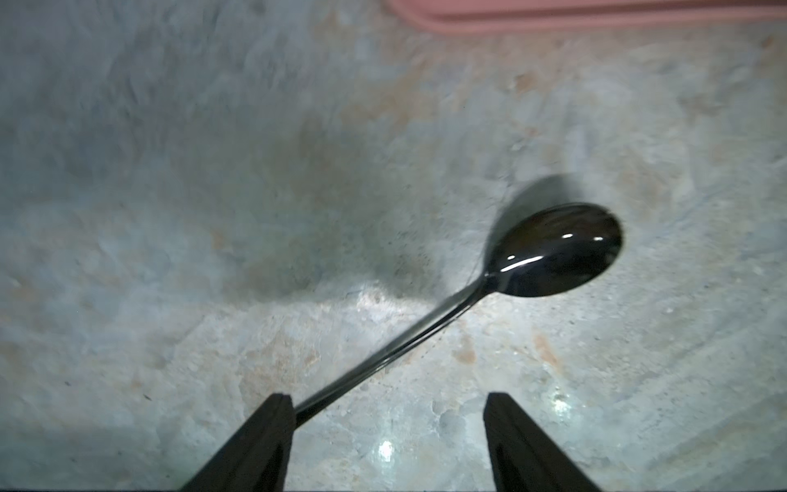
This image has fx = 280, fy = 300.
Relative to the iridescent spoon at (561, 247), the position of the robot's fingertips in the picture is lower.
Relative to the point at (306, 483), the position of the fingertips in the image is higher.
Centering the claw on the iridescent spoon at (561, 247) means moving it 0.074 m to the right and 0.036 m up.
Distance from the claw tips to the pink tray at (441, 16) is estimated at 0.137 m.
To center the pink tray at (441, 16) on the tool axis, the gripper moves 0.020 m to the right and 0.115 m up.
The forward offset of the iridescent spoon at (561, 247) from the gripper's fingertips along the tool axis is 0.043 m.
